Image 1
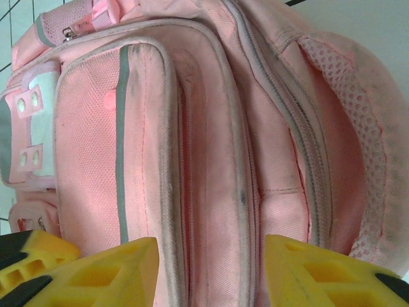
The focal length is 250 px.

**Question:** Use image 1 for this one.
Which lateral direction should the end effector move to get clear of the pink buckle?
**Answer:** right

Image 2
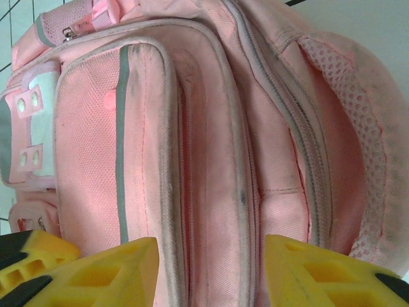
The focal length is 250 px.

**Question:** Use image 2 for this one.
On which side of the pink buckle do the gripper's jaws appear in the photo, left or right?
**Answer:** right

